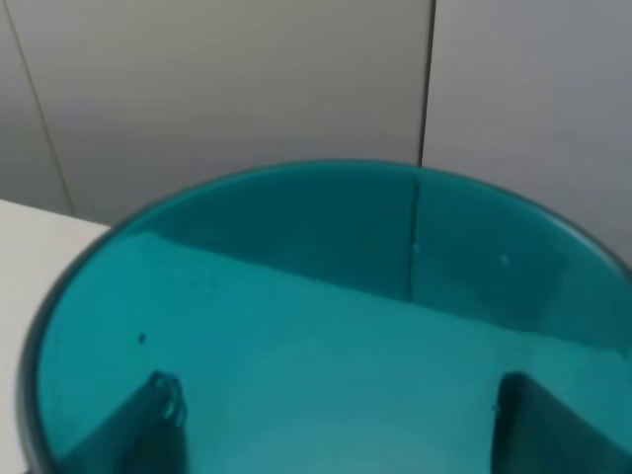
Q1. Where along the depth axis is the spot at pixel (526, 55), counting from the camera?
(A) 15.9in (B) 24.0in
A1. A

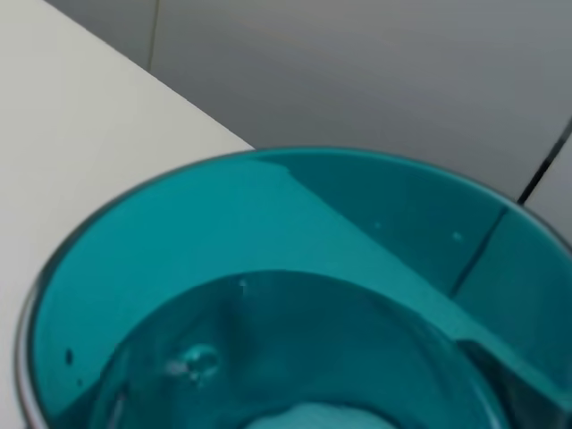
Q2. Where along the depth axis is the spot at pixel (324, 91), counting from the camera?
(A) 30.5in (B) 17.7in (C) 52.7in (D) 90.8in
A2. B

